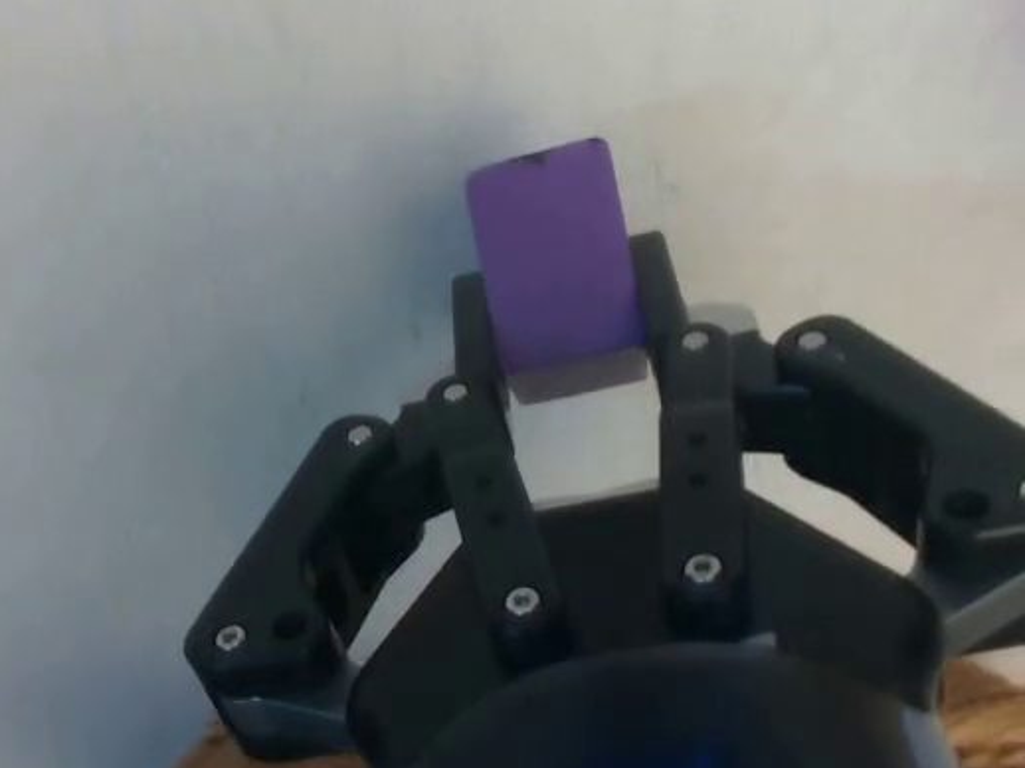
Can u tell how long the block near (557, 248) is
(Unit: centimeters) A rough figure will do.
It's 4 centimeters long.
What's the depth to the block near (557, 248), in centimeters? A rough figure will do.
20 centimeters or so.
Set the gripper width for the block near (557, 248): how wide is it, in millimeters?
Something like 24 millimeters.
